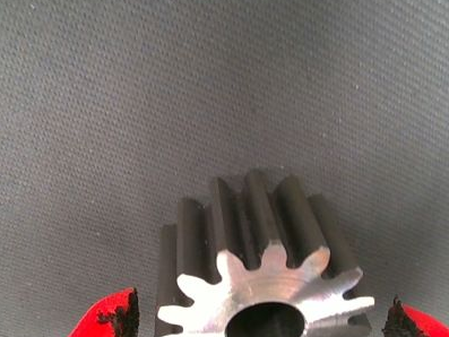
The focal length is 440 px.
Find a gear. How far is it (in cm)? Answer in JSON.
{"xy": [260, 275], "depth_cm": 7.6}
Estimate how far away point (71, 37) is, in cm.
7.6
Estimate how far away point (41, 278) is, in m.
0.106
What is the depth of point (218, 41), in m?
0.079
